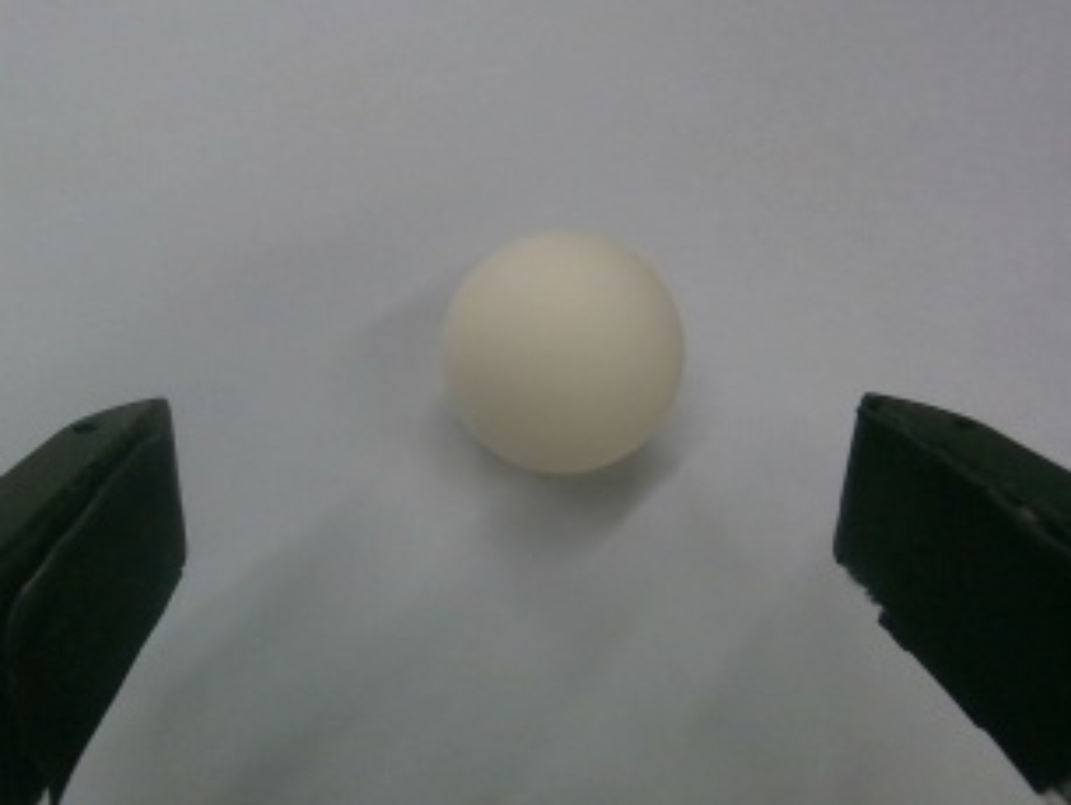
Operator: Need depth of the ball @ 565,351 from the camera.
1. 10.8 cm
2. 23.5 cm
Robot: 1
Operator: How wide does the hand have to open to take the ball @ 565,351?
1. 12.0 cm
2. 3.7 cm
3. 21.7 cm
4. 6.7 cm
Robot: 2
